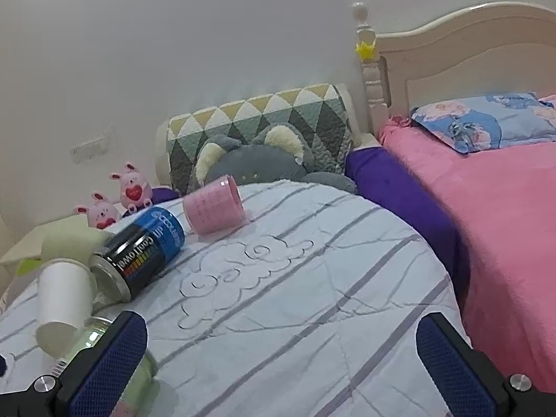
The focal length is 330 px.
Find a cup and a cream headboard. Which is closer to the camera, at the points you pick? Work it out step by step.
Cup: at (213, 208), depth ≈ 39.7 cm
Cream headboard: at (499, 45), depth ≈ 99.5 cm
Compare the depths: 39.7 < 99.5
Answer: cup
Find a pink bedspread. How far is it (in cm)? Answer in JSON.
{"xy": [554, 253], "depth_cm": 41.5}
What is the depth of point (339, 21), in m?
1.054
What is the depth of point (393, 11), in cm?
101.5
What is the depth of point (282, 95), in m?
1.141
